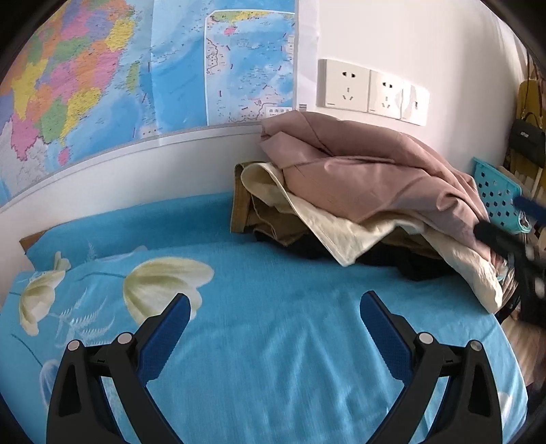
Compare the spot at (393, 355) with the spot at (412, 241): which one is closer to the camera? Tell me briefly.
The spot at (393, 355) sits closer.

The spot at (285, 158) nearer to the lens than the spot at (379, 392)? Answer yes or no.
No

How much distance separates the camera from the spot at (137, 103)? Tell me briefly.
Roughly 0.197 m from the viewpoint.

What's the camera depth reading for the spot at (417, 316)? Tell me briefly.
Somewhere near 0.198 m.

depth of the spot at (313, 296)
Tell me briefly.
About 0.233 m from the camera.

